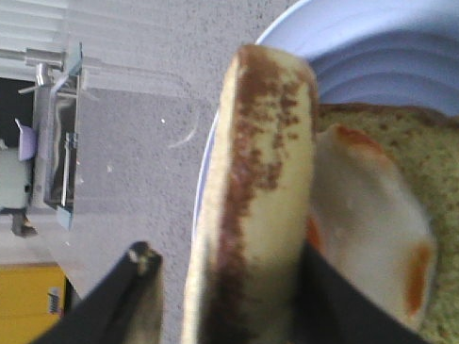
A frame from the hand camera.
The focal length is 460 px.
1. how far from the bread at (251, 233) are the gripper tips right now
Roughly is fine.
About 3cm.
